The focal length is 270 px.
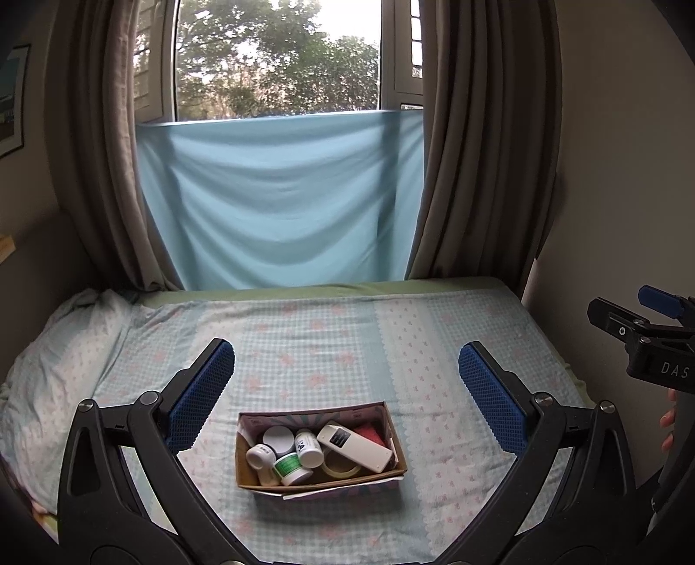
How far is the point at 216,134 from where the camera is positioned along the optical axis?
2.960 ft

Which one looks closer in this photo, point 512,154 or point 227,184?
point 512,154

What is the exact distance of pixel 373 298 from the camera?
0.99 m

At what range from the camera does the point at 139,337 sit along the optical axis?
759 millimetres

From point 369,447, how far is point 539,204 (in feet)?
3.46

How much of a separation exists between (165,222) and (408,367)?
118.3cm

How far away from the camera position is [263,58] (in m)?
0.81

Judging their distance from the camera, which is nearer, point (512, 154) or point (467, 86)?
point (467, 86)

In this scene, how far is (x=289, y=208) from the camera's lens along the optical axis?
109.6 centimetres

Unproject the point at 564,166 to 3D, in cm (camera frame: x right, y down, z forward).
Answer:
(86.6, -41.0, 75.0)

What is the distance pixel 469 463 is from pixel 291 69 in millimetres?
1436

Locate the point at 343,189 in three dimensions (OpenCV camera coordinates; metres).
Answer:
(-0.018, -0.332, 1.080)

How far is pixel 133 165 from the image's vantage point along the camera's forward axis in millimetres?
751

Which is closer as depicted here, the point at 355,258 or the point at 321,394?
the point at 321,394

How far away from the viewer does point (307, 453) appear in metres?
0.44

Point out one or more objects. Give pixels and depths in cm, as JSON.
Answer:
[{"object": "checked bed", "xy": [348, 348], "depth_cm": 80.0}]

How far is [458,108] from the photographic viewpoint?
720mm

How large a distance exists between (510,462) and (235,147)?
1390mm
